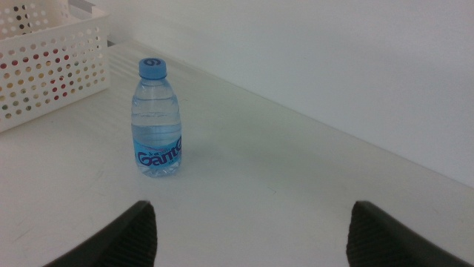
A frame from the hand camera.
The bottle @ (156, 122) is roughly 0.060 metres across.
Along the camera's viewing axis, the bottle @ (156, 122) is 0.415 metres out.
